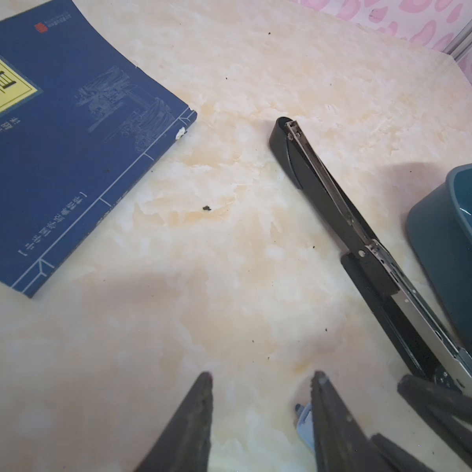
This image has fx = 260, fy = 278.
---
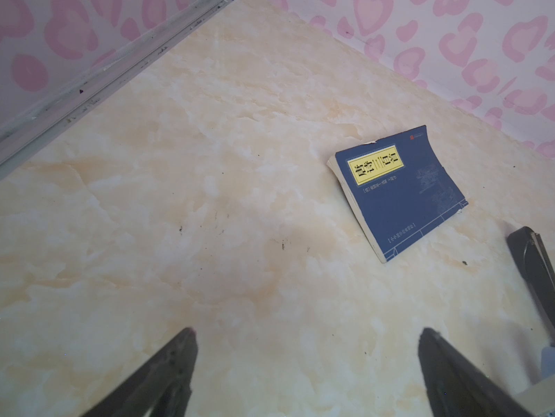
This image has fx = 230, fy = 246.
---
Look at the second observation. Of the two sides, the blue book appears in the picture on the right.
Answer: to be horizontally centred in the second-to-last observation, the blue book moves right.
